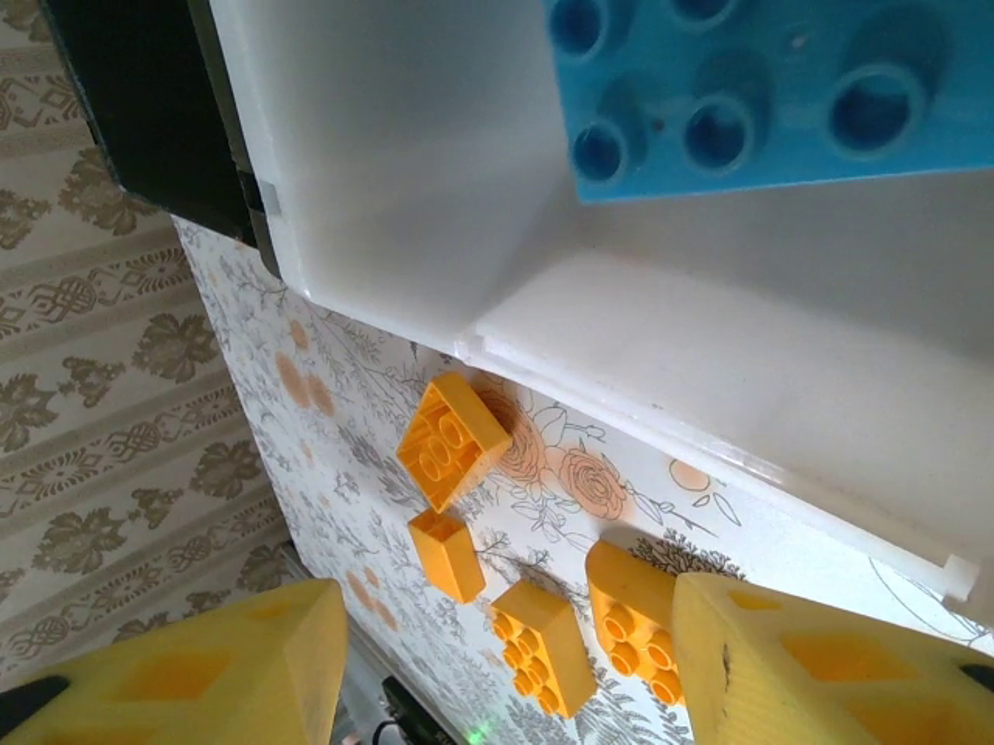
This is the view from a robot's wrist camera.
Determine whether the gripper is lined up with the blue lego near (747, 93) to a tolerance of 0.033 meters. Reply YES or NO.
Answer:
NO
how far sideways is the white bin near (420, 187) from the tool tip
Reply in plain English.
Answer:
0.016 meters to the left to line up with the white bin near (420, 187).
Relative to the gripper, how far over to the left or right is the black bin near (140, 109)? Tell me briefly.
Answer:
0.111 meters to the left or so.
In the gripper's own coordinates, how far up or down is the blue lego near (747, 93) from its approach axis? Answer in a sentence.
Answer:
The gripper's vertical error to the blue lego near (747, 93), expressed in its own frame, is 0.071 meters up.
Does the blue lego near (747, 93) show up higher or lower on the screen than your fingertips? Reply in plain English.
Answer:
In the shot, the blue lego near (747, 93) appears higher than the fingertips.
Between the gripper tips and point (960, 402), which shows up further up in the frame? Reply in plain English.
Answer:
In the frame, point (960, 402) appears further up.
